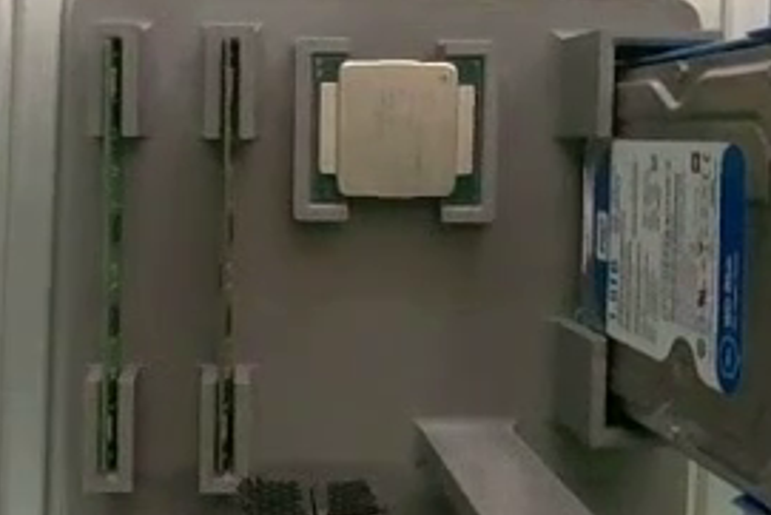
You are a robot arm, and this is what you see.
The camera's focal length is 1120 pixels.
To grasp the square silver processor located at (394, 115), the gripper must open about 4.8 centimeters.
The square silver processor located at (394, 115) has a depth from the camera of 35.5 centimeters.
